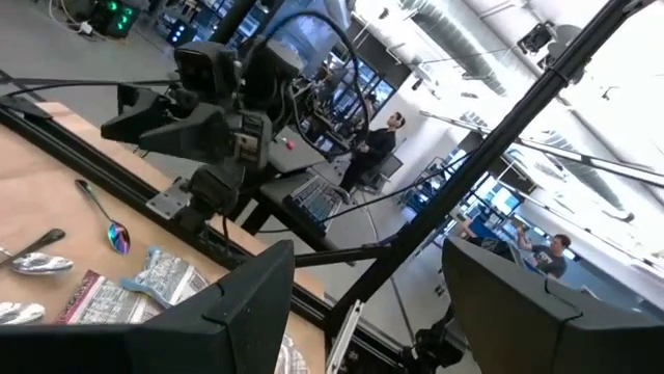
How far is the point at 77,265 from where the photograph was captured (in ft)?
1.460

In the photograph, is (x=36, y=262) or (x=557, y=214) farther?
(x=557, y=214)

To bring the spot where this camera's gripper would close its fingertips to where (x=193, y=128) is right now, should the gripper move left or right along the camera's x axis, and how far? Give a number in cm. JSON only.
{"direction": "left", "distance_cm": 14.0}

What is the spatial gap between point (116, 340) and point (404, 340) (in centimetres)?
313.7

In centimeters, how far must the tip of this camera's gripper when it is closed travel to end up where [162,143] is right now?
24.5

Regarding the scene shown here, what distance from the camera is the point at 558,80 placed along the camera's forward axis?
0.582m

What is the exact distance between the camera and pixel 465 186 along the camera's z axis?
24.70 inches

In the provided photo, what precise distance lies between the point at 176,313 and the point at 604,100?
449.8 centimetres

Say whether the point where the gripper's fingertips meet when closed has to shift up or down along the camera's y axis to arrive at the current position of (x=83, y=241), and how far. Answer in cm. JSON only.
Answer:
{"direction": "down", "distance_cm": 5.5}

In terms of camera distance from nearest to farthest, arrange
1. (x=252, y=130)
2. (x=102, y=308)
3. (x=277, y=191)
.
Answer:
(x=252, y=130) < (x=102, y=308) < (x=277, y=191)

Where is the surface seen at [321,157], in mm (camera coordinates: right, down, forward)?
(-60, -144, 1477)

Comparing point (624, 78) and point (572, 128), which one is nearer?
point (624, 78)

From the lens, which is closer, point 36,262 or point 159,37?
point 36,262

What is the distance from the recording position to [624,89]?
317.0 centimetres

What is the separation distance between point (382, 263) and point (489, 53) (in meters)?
4.110

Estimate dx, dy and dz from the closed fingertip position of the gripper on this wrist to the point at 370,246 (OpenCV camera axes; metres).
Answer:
(0.061, 0.092, 0.553)

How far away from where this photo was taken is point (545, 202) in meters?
4.692

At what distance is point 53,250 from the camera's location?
1.439 ft

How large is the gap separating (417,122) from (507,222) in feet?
6.314

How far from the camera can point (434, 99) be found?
4.856m

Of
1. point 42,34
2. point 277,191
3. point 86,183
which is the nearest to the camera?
point 86,183

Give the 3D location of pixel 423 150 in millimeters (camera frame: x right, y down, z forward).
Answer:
(1309, -591, 4941)

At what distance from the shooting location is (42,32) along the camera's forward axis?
9.358 feet

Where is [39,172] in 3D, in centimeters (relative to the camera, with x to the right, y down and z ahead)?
(-46.7, -2.8, 52.7)

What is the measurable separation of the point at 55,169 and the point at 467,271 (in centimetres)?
68.8

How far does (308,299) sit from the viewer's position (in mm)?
740
